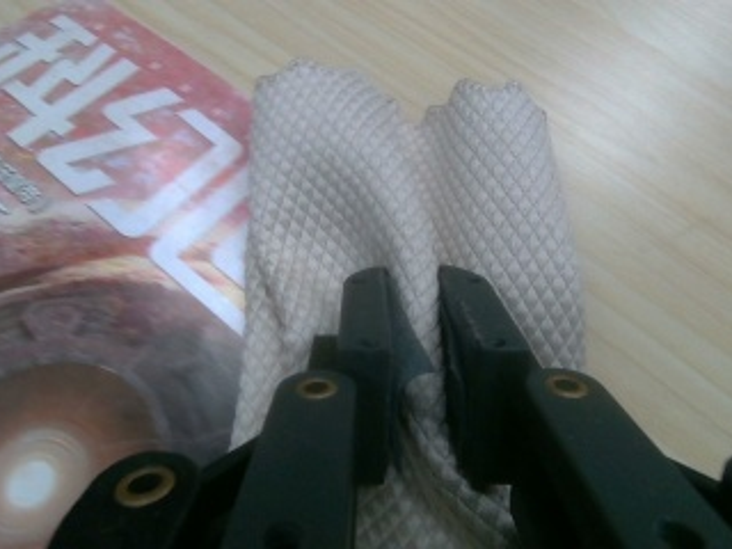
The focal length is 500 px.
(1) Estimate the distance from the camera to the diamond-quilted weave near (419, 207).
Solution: Somewhere near 108 millimeters.
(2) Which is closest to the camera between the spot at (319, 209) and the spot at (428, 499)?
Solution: Should be the spot at (428, 499).
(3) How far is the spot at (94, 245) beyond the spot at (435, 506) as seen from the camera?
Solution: Around 39 millimeters, I think.
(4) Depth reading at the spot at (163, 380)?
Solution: Close to 109 millimeters.
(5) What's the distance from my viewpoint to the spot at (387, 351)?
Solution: The depth is 70 millimeters.
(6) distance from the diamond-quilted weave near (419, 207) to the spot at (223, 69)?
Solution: 97 millimeters
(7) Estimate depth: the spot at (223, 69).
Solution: Depth: 163 millimeters.
